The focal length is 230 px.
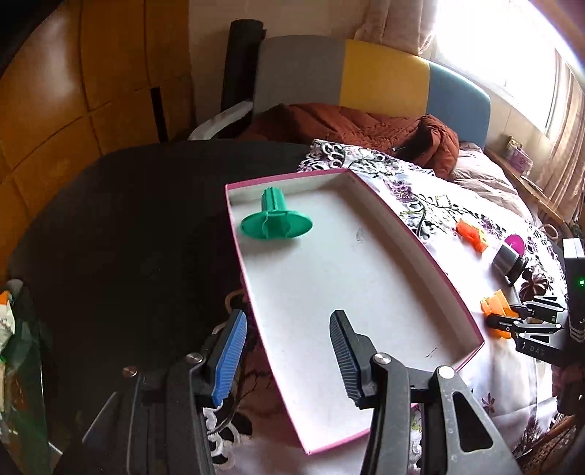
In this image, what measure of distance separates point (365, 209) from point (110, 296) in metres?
0.345

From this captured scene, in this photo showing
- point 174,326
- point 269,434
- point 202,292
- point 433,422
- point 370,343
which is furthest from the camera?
point 202,292

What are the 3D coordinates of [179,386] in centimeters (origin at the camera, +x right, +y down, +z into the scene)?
(-3.6, 4.3, 5.9)

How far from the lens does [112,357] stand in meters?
0.154

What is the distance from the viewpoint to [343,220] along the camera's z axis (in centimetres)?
27.8

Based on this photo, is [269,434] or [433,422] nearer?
[433,422]

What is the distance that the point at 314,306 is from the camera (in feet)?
0.658

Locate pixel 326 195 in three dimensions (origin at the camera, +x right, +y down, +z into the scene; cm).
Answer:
(5.5, -8.6, 31.2)

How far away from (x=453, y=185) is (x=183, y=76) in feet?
4.532

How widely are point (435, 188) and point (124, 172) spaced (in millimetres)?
680

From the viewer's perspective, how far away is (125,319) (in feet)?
0.599

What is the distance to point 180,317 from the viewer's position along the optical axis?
0.190 m

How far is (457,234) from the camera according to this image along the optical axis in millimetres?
284

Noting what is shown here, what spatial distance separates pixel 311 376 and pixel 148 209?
1.045 ft

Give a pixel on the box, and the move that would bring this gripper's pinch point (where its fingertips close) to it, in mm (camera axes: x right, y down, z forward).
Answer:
(472, 322), offset (179, 30, 26)

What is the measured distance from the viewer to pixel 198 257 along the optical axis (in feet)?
0.782

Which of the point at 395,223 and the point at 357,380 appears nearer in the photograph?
the point at 357,380

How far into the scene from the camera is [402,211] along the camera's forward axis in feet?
1.035
